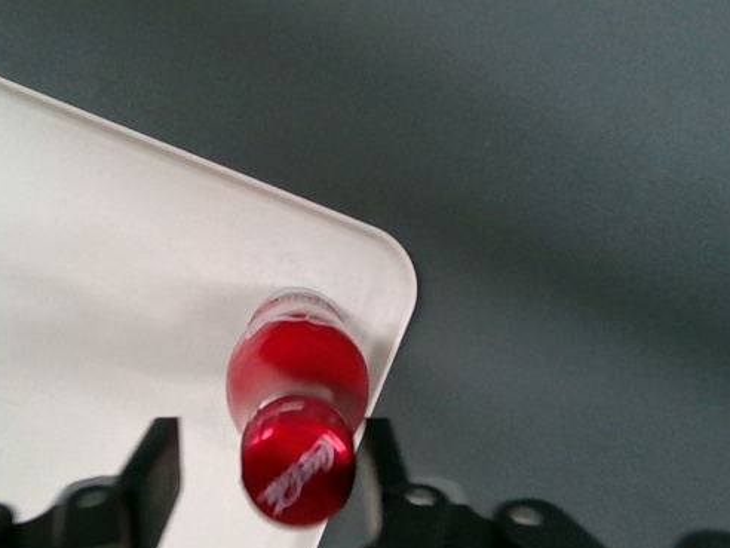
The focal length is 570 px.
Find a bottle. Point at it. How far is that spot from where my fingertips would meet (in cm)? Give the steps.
Where the fingertips would meet: pixel (263, 446), depth ~ 15.5 cm
Bottle: pixel (297, 374), depth ~ 16.4 cm
Forward = object depth - fingertip depth = 16.4 - 15.5 = 0.9 cm
Right of the fingertips ~ 0.9 cm
Down from the fingertips ~ -1.7 cm
Straight-line distance = sqrt(forward**2 + right**2 + down**2) = sqrt(0.9**2 + 0.9**2 + (-1.7)**2) = 2.1 cm
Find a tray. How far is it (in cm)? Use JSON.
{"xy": [43, 278], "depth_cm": 30.8}
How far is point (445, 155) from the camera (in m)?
0.32
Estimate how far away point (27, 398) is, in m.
0.31
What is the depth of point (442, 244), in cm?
31.6
